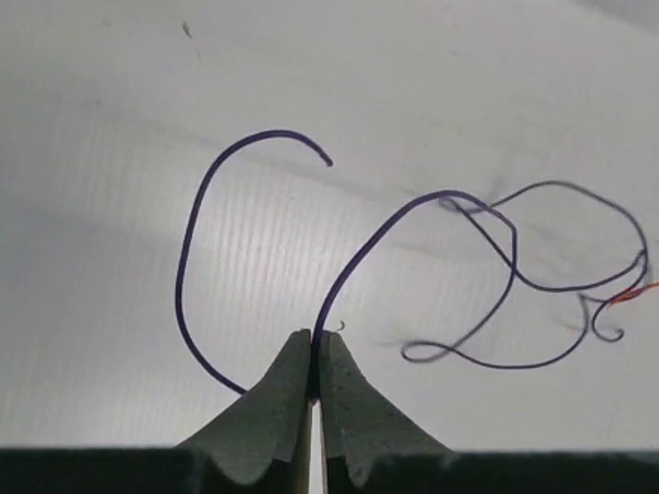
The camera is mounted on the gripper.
Depth to the surface at (x=533, y=221), please. In centimetres, please. Answer in a sentence.
That's 33.1 centimetres.
Depth to the surface at (x=601, y=448), please. In centimetres, please. Answer in a sentence.
That's 35.7 centimetres.
Depth to the surface at (x=108, y=59), please. In centimetres, please. Answer in a sentence.
That's 25.5 centimetres.
Depth to the surface at (x=536, y=296), please. In centimetres, please. Answer in a sentence.
That's 33.4 centimetres.
Depth to the surface at (x=530, y=290), please. In centimetres, please. Answer in a sentence.
That's 33.3 centimetres.
Depth to the surface at (x=54, y=326), please. In centimetres, please. Answer in a sentence.
That's 25.5 centimetres.
From this vantage point, how far off is the surface at (x=562, y=341) (centimetres)? Answer in a sentence.
I'd say 34.2 centimetres.
Report the point-to-point distance between the surface at (x=108, y=59) and the surface at (x=601, y=448). In centimetres, please. Answer in a sentence.
That's roughly 34.6 centimetres.
